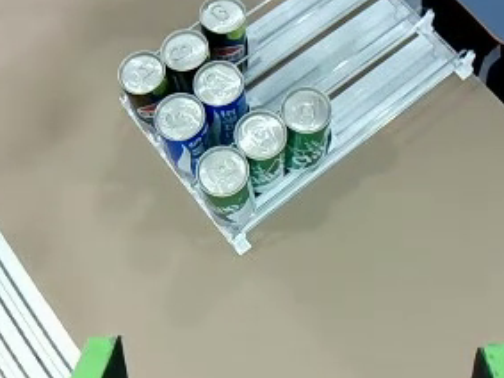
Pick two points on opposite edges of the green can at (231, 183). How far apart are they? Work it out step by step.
Physical size ≈ 4.6 cm
Edges: (200, 188), (248, 181)
Size in the image = √((248 - 200)² + (188 - 181)²) = 49 px
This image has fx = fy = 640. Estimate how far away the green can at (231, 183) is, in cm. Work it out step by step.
Depth = focal length × physical size / size in the image = 640 × 4.6 / 49 = 60.1 cm
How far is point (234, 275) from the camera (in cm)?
72.6
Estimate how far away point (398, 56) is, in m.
0.81
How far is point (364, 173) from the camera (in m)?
0.76
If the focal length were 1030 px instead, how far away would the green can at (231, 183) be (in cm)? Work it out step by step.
Depth = focal length × physical size / size in the image = 1030 × 4.6 / 49 = 96.7 cm
